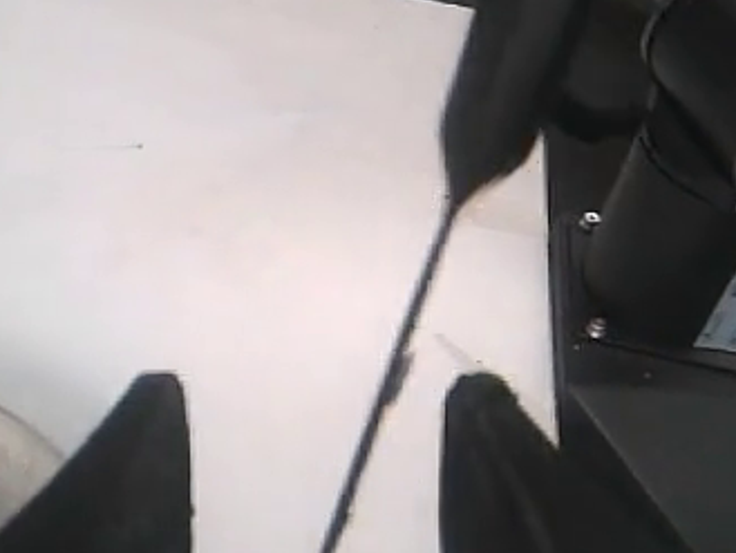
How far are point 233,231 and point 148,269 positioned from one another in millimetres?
48

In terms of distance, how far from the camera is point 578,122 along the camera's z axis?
2.041 ft

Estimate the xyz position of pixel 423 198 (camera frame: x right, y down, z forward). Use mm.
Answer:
(29, -40, 567)

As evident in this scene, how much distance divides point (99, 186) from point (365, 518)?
21.4 centimetres

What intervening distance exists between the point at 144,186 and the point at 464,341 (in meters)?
0.173

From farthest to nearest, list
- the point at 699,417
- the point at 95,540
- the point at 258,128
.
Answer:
1. the point at 258,128
2. the point at 699,417
3. the point at 95,540

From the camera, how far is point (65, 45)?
0.614m

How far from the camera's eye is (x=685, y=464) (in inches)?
18.70

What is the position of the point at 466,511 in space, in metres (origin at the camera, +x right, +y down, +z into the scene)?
(0.009, 0.022, 0.110)

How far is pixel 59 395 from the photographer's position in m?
0.439

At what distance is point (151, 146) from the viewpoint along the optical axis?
560 mm

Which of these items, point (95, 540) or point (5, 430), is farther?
point (5, 430)

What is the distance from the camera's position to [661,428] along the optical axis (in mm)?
482

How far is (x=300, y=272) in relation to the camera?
1.681 feet

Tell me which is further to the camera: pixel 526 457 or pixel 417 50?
pixel 417 50

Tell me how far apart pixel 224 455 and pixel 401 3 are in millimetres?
380

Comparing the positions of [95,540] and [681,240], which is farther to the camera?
[681,240]

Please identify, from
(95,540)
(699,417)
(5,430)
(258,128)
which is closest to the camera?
(95,540)

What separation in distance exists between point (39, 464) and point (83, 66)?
276mm

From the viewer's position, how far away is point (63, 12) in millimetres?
638

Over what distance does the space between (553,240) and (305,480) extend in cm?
18.9

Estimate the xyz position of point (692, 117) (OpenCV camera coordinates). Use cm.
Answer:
(12.8, -6.3, 44.1)

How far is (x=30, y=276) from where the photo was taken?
481 mm
